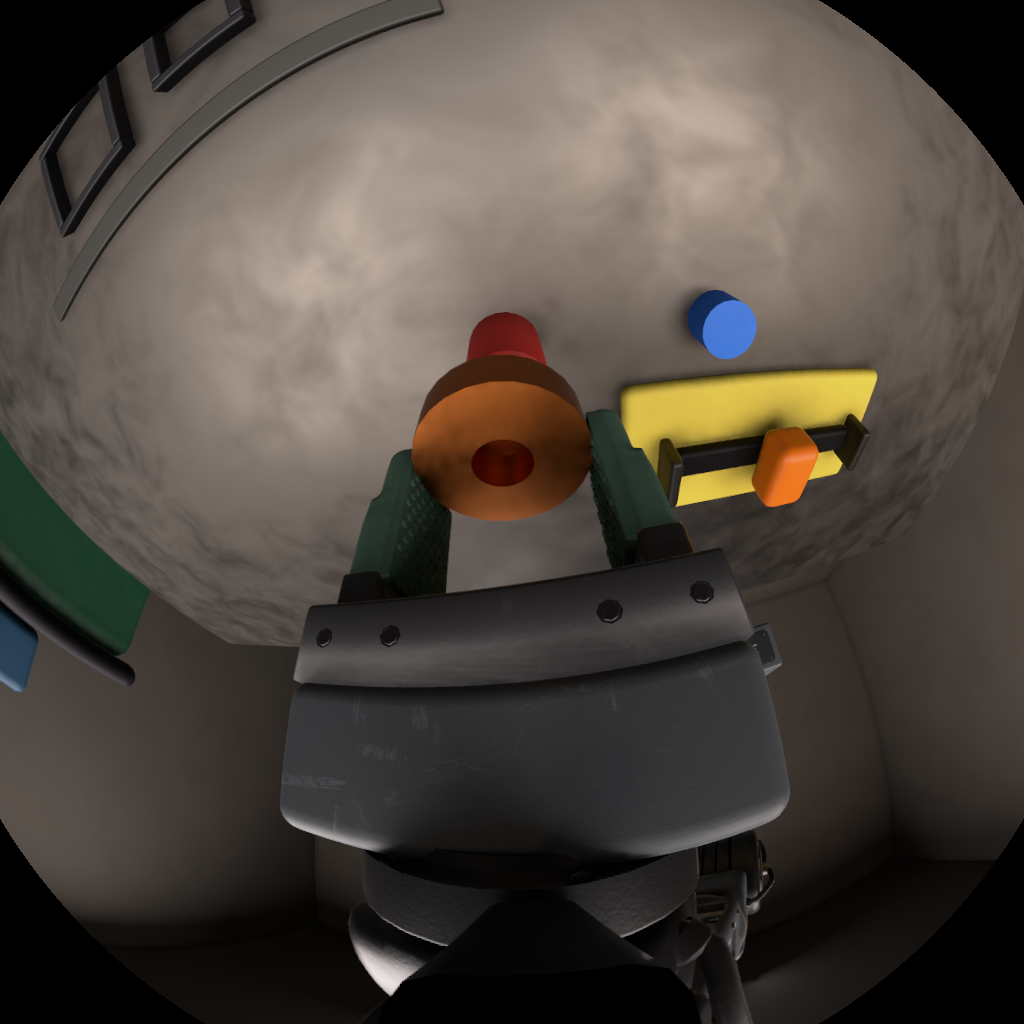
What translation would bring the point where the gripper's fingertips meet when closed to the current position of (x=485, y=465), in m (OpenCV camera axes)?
(-0.009, 0.000, -0.006)

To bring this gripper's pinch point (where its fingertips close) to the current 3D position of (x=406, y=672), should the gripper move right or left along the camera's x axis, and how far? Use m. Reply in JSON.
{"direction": "left", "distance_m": 0.019}

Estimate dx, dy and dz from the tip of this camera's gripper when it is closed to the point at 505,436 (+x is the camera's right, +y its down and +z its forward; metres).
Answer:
(-0.001, -0.006, -0.026)

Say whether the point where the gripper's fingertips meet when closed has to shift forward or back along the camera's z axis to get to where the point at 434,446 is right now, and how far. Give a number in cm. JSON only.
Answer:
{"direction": "back", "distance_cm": 2.4}

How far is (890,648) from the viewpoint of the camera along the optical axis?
1411 mm

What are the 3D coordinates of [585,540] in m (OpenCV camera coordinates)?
(0.063, 0.024, 0.301)

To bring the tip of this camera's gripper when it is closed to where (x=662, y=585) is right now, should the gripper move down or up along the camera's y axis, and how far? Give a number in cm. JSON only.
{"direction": "down", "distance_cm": 2.9}

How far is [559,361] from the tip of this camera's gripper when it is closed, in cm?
8.5

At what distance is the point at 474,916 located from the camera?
0.083ft

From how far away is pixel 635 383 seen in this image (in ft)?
0.621

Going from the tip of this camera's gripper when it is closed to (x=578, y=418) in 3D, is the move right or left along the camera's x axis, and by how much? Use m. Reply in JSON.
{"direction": "right", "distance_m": 0.020}

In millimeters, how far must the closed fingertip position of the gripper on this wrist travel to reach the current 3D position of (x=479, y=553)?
188

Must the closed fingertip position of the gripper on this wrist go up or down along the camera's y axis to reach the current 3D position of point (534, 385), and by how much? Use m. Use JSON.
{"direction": "up", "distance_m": 0.018}

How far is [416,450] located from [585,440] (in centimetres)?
5.2

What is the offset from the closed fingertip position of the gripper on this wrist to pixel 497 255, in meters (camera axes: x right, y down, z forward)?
(-0.006, -0.101, 0.005)

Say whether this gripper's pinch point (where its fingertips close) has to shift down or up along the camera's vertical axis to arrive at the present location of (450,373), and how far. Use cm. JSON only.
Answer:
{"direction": "up", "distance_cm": 2.7}

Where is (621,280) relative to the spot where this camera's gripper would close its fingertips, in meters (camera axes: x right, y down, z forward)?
(0.054, -0.096, 0.014)

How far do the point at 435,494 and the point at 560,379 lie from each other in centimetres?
5.7

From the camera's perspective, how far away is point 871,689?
154.6 cm

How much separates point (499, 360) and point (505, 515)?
0.056m
